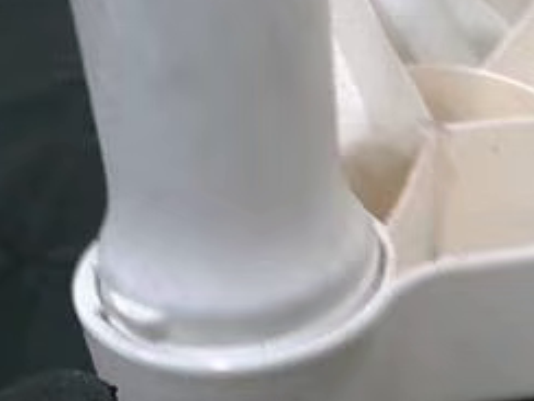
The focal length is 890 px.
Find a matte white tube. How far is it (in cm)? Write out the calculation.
Location: (237, 239)
Opposite edges: (86, 64), (329, 31)
Apparent size = sqrt((329 - 86)**2 + (64 - 31)**2) = 245 px
True size ~ 3.4 cm
Depth = focal length * true size / apparent size = 890 * 3.4 / 245 = 12.4 cm
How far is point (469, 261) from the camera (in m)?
0.150
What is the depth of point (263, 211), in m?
0.129
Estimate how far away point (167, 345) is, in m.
0.139
